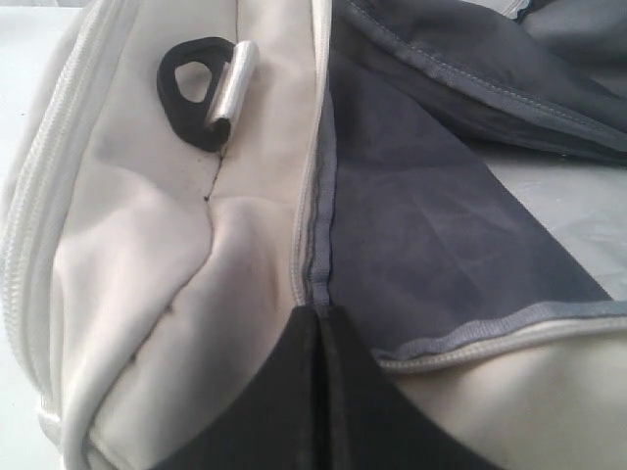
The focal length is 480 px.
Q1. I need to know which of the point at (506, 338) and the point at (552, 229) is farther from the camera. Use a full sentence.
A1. Of the pair the point at (506, 338) and the point at (552, 229), the one farther out is the point at (552, 229).

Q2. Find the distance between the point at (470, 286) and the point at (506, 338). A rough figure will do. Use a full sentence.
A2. The Euclidean distance from the point at (470, 286) to the point at (506, 338) measures 24 mm.

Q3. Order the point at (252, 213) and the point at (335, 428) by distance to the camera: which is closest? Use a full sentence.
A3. Comparing how far the point at (252, 213) and the point at (335, 428) are from the camera, the nearer is the point at (335, 428).

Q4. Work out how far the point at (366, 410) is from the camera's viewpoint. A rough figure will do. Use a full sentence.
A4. Seen from the camera, the point at (366, 410) lies at a depth of 73 mm.

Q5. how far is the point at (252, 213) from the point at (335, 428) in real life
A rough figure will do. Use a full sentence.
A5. The estimated distance from the point at (252, 213) to the point at (335, 428) is 100 mm.

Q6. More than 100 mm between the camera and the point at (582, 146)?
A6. Yes

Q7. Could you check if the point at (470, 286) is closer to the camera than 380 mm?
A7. Yes

